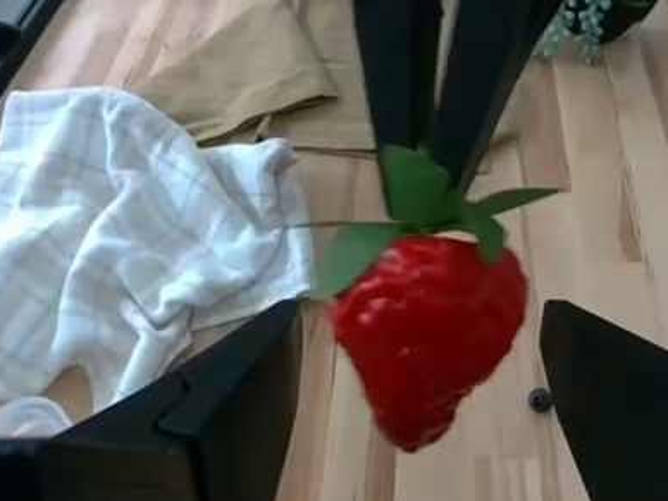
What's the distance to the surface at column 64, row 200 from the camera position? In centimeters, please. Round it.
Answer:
44 cm
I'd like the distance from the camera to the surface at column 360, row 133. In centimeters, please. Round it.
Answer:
50 cm
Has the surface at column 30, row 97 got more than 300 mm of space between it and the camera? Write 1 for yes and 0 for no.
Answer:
1
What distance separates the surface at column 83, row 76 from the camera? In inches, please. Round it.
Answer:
23 in
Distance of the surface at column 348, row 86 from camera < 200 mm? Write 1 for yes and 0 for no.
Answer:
0
